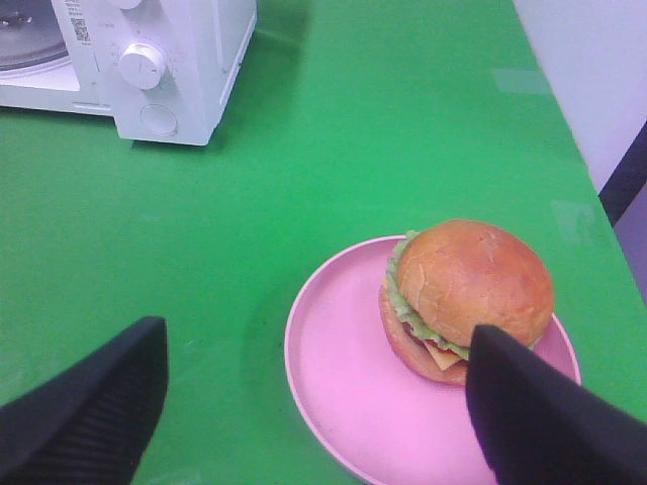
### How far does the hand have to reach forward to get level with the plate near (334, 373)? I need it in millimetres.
208 millimetres

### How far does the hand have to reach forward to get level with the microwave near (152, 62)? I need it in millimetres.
355 millimetres

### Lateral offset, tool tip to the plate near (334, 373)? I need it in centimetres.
1.1 centimetres to the right

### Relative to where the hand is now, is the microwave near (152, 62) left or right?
left

